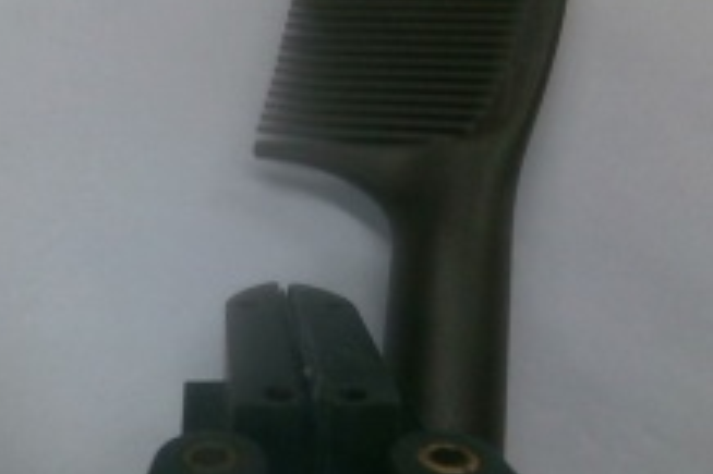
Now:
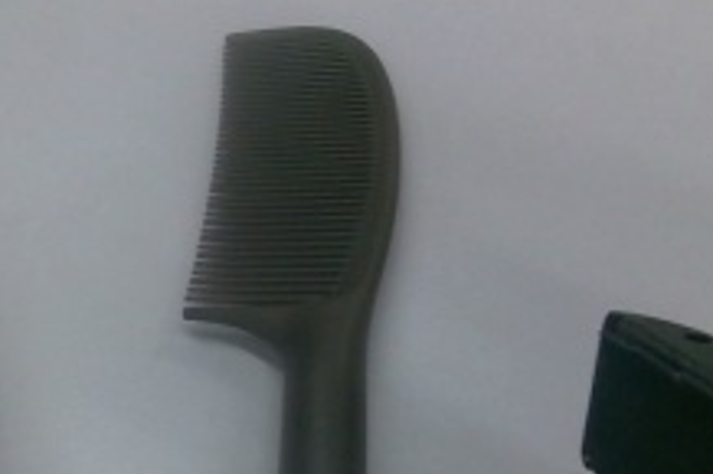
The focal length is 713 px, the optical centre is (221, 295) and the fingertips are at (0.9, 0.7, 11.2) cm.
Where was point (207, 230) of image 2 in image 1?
[291, 37]
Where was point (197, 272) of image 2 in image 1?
[275, 94]
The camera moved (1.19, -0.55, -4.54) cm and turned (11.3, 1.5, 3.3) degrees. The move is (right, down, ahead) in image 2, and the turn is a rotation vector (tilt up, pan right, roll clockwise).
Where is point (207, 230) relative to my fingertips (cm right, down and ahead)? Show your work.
Match in image 1: (291, 37)
Lens distortion: small
Corrected for the turn = (291, 37) rotated by (-11.3, -1.5, -3.3) degrees = (259, 185)
Parallax in x = 259 - 207 = 52 px
Pixels from centre = 259 - 221 = 38 px
Depth = (focal length * move right - pixels from centre * move ahead) / parallax = (713 * 1.19 - 38 * (-4.54)) / 52 = (848.47 - (-172.52)) / 52 = 1020.99 / 52 = 19.6 cm
Right of the camera = (x - centre x) * depth / focal length = (207 - 221) * 19.6 / 713 = -0.4 cm
Down from the camera = (y - centre y) * depth / focal length = (230 - 295) * 19.6 / 713 = -1.8 cm
From the fingertips = (right, down, depth) - fingertips = (-0.4, -1.8, 19.6) - (0.9, 0.7, 11.2) = (-1.3, -2.5, 8.4) cm
Between the fingers? no
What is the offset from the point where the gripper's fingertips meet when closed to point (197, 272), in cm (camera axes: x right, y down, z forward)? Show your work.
Match in image 1: (275, 94)
Lens distortion: small
Corrected for the turn = (275, 94) rotated by (-11.3, -1.5, -3.3) degrees = (247, 238)
Parallax in x = 247 - 197 = 50 px
Pixels from centre = 247 - 221 = 26 px
Depth = (focal length * move right - pixels from centre * move ahead) / parallax = (713 * 1.19 - 26 * (-4.54)) / 50 = (848.47 - (-118.04)) / 50 = 966.51 / 50 = 19.3 cm
Right of the camera = (x - centre x) * depth / focal length = (197 - 221) * 19.3 / 713 = -0.6 cm
Down from the camera = (y - centre y) * depth / focal length = (272 - 295) * 19.3 / 713 = -0.6 cm
From the fingertips = (right, down, depth) - fingertips = (-0.6, -0.6, 19.3) - (0.9, 0.7, 11.2) = (-1.5, -1.3, 8.1) cm
Between the fingers? no
